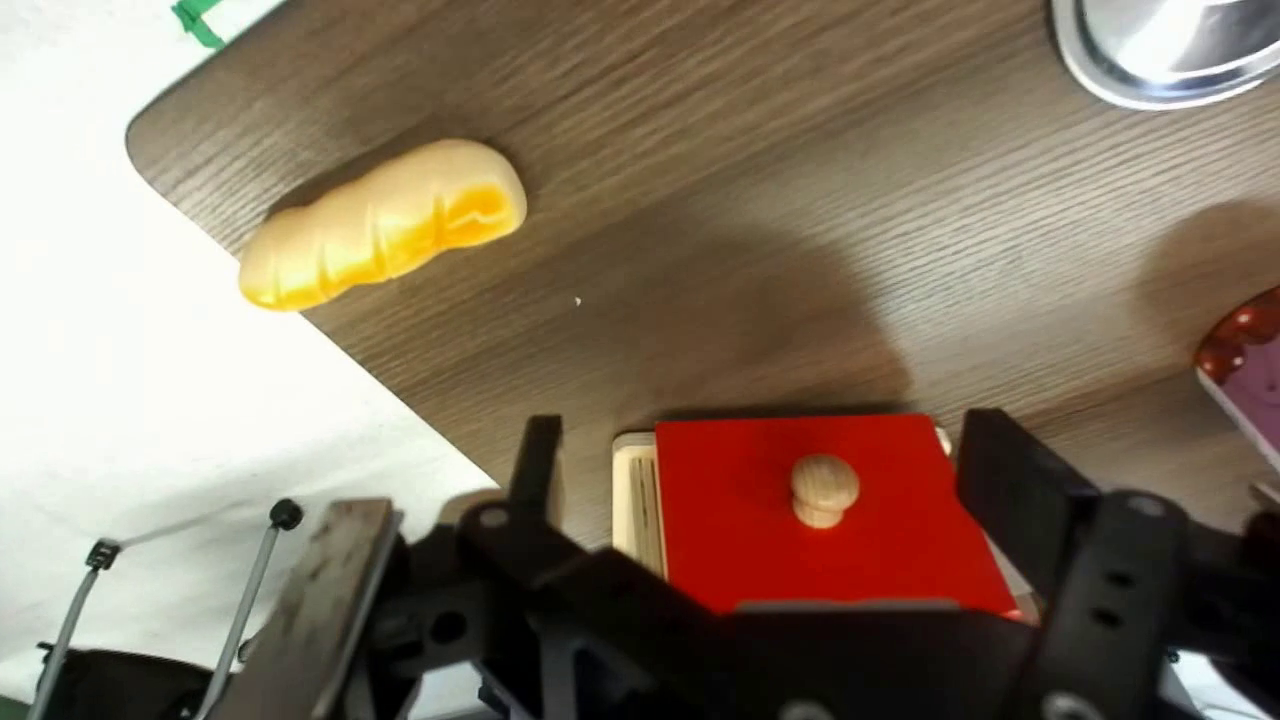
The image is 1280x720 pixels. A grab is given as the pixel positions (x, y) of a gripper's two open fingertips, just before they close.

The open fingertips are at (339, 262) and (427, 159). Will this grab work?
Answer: No

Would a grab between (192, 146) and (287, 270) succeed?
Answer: No

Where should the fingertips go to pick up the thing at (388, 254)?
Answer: [[332, 141], [424, 276]]

